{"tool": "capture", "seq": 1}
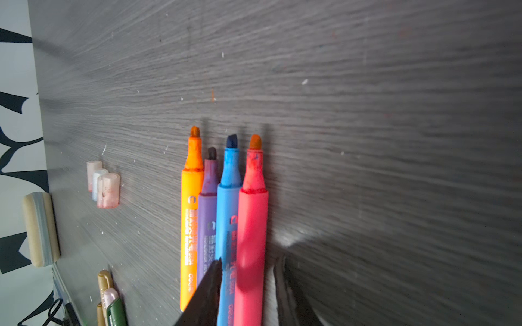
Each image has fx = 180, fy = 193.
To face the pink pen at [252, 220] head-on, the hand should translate 0.1 inches to the right and 0.9 inches up.
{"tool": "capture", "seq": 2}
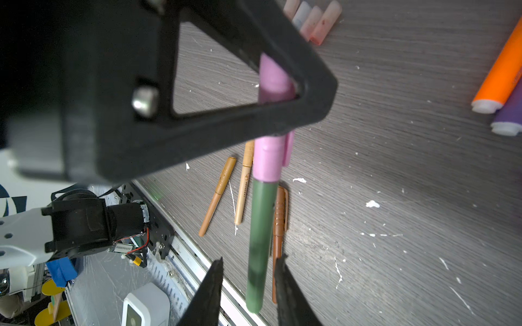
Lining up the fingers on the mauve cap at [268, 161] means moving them 0.3 inches to the right and 2.1 inches up.
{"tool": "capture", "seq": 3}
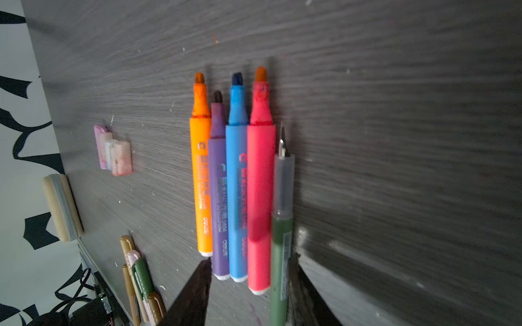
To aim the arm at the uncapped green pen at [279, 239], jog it 0.7 inches to the right and 0.3 inches up.
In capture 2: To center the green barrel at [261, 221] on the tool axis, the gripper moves 0.3 inches to the right and 1.0 inches up.
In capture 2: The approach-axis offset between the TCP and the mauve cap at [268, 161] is 0.3 inches.
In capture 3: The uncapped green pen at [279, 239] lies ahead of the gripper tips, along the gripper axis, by 0.4 inches.
